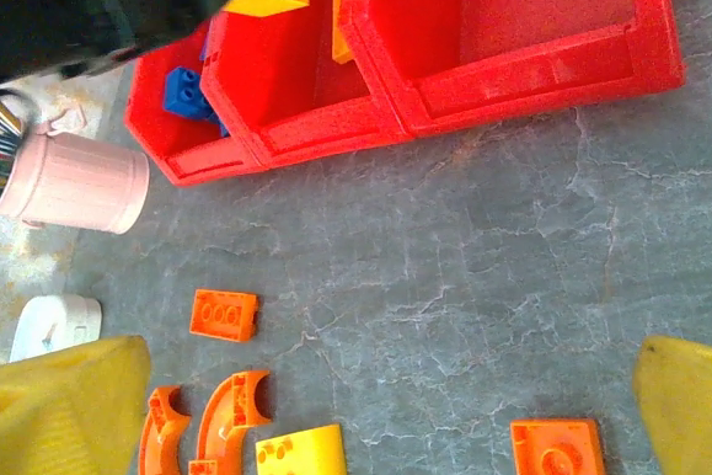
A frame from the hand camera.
| fingertip-to-orange square at 558,455 lateral offset | right: 6 cm |
| fingertip-to-yellow brick at 301,458 lateral offset | left: 5 cm |
| fingertip-to-orange brick at 224,314 lateral offset | left: 12 cm |
| gripper advance to level with the orange brick at 224,314 | 19 cm |
| axial distance tip to the orange square at 558,455 | 5 cm |
